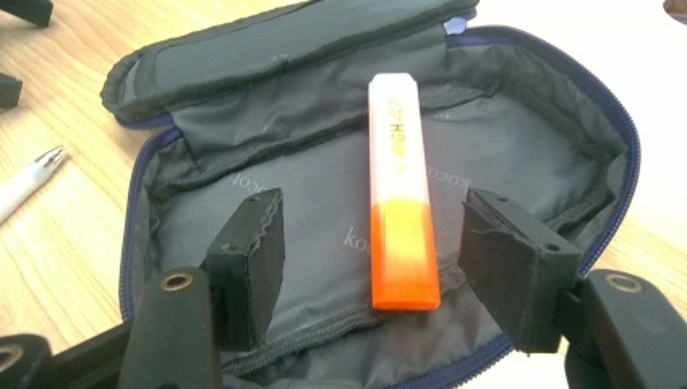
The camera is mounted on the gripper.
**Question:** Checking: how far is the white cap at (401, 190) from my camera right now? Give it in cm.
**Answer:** about 14.4 cm

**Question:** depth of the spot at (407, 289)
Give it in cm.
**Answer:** about 12.3 cm

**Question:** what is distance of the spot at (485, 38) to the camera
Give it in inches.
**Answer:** about 7.5 in

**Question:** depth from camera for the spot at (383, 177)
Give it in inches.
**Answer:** about 5.9 in

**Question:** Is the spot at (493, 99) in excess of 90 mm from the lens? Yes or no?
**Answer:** yes

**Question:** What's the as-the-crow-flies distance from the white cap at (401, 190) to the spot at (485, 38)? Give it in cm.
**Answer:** about 10.9 cm

